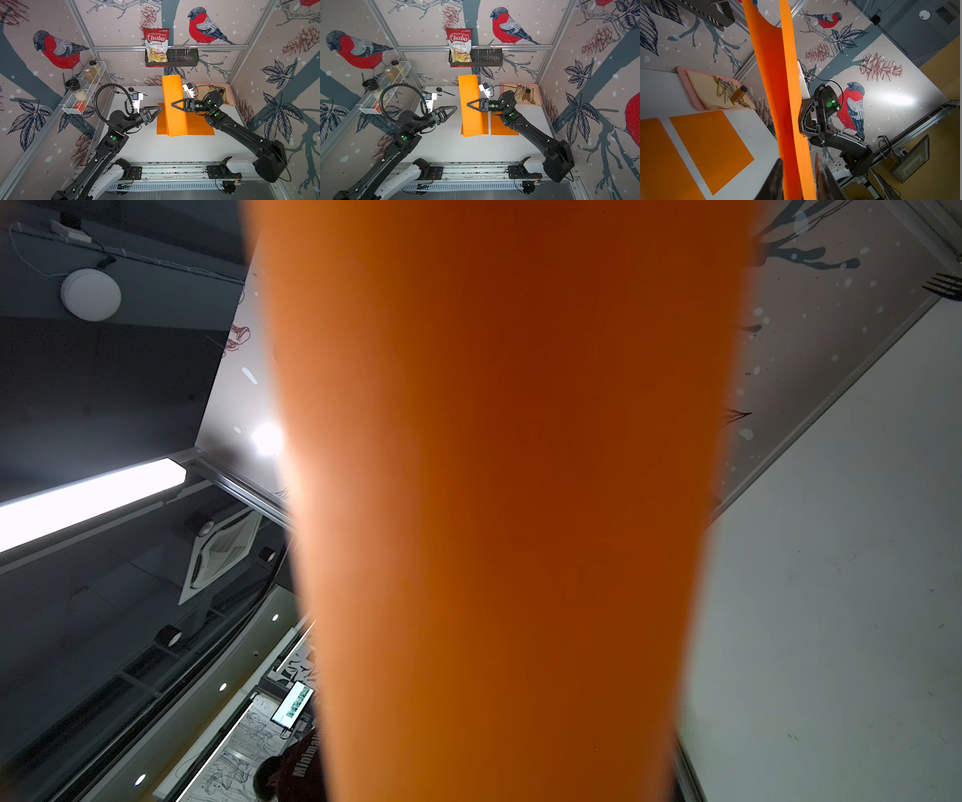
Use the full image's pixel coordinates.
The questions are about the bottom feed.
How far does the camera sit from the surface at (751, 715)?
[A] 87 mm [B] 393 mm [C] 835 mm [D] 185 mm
B
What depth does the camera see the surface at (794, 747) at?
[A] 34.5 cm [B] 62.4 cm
A
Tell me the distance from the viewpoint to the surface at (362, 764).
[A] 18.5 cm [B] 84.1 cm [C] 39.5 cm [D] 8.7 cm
D
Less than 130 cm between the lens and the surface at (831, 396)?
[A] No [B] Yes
B
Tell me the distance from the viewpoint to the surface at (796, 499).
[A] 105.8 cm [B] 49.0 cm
B
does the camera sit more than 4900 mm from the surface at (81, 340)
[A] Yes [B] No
B
